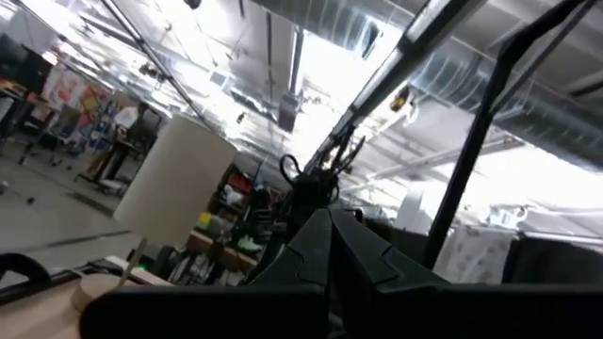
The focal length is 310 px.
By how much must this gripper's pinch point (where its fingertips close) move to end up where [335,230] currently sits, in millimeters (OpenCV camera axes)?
(-1, -2, -21)

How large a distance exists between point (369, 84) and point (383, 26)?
428 mm

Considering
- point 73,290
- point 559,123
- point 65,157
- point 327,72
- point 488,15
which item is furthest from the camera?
point 65,157

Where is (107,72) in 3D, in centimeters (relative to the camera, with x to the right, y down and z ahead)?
(-339.5, -171.9, 524.8)

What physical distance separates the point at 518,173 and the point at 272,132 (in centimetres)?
377.9

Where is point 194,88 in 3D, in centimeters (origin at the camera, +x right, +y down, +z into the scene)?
(-190.5, -147.0, 532.8)

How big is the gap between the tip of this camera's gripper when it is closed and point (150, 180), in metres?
0.584

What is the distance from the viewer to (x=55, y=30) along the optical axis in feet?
14.743

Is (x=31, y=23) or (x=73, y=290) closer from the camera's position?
(x=73, y=290)

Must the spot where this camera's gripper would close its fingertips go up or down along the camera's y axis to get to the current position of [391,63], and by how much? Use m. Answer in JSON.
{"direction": "up", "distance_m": 0.750}

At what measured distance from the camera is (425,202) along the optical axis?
479.3cm

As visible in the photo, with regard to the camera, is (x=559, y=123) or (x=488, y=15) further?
(x=559, y=123)

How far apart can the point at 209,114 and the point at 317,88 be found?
225.2 centimetres

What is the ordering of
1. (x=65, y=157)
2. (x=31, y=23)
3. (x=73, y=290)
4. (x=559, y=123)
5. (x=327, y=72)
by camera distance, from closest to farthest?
1. (x=73, y=290)
2. (x=559, y=123)
3. (x=327, y=72)
4. (x=31, y=23)
5. (x=65, y=157)

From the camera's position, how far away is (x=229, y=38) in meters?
4.010

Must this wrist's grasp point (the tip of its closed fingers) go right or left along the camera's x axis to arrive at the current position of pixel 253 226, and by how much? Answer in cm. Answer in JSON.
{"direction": "left", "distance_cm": 9.3}

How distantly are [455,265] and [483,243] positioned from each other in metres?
0.332

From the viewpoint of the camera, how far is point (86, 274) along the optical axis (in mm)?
669

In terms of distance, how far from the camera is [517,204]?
3.907 m

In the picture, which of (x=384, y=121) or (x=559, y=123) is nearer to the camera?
(x=559, y=123)

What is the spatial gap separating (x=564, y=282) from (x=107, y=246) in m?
3.941

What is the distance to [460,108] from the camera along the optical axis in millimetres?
2552

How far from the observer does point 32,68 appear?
370.6 centimetres

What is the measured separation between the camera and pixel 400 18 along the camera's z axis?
2103 mm

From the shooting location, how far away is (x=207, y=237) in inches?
71.02

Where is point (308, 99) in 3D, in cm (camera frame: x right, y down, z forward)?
(7.6, -106.2, 447.0)

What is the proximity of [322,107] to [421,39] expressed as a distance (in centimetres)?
282.5
